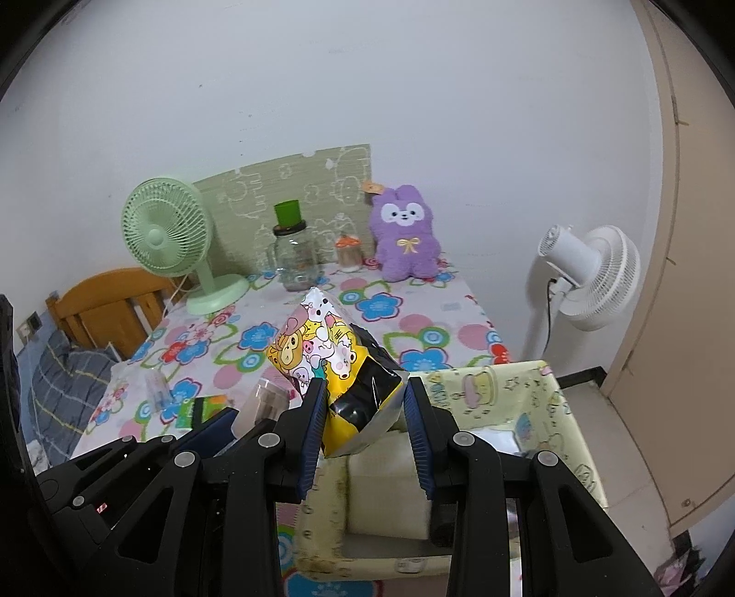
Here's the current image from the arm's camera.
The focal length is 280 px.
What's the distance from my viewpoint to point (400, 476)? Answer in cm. Depth: 19.1 centimeters.
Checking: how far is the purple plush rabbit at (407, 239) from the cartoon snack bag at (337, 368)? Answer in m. Roughly 0.468 meters.
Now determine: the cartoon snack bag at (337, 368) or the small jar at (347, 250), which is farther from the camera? the small jar
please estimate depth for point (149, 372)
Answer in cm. I'd say 40.9 centimeters.
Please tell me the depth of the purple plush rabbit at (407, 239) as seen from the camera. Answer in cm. The depth is 54.6 centimeters.
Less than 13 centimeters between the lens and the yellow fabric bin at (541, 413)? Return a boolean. false
